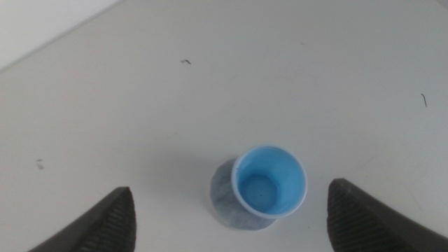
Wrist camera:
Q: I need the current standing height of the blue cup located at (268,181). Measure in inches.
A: 2.3 in
